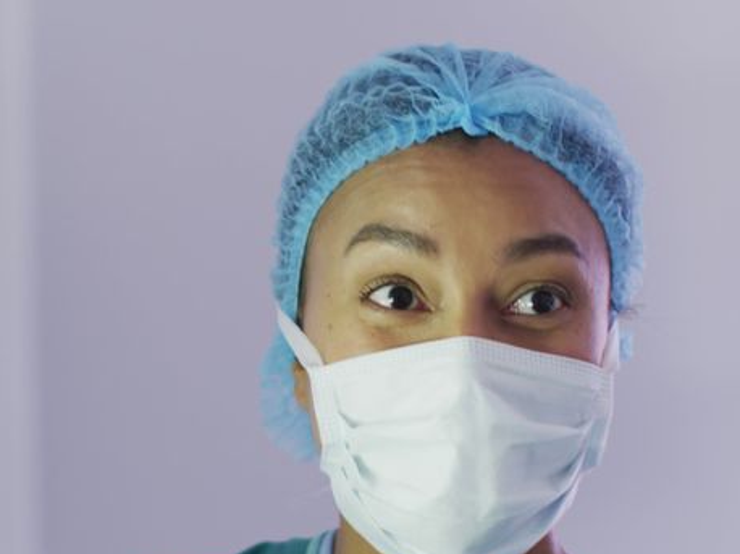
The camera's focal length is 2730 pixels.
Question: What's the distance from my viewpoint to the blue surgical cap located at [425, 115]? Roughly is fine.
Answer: That's 1.4 m.

